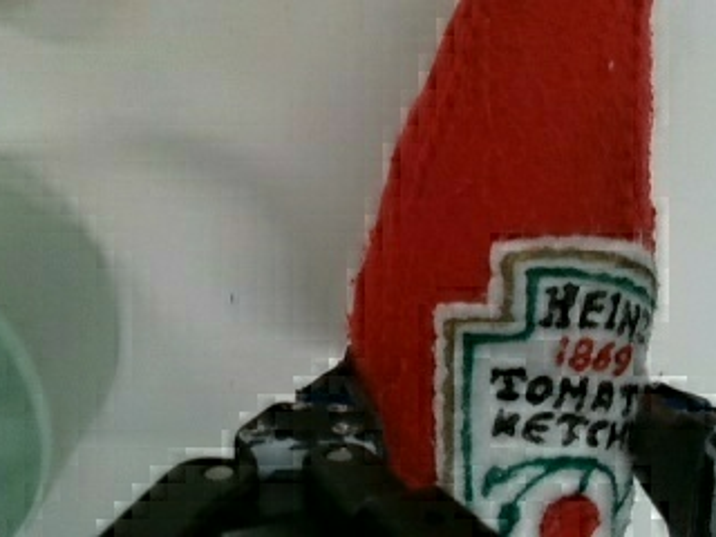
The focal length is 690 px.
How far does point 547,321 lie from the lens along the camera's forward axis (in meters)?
0.124

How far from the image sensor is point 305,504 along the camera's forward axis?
106 millimetres

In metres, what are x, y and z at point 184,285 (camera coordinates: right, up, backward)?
(-0.058, -0.006, -0.228)

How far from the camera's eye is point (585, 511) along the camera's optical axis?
0.129 m

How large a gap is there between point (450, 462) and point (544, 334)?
0.028m

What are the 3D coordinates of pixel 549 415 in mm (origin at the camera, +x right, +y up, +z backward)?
(35, -27, -126)

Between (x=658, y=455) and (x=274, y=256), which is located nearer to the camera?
(x=658, y=455)

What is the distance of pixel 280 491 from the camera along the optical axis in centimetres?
10.8

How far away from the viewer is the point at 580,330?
125 mm

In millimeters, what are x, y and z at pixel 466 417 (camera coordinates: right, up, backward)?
(20, -27, -125)

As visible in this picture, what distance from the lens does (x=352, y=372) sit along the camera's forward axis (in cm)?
14.1

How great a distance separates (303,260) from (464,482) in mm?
118

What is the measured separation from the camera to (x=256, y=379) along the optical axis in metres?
0.229

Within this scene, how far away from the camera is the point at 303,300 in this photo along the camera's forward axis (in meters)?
0.230

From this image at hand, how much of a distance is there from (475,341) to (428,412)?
0.051ft

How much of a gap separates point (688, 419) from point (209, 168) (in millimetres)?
158

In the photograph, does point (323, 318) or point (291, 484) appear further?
point (323, 318)

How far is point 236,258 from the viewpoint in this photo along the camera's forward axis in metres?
0.229

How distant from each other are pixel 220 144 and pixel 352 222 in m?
0.050

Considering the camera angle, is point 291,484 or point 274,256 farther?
point 274,256

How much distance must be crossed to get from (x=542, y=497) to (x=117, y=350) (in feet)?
0.501
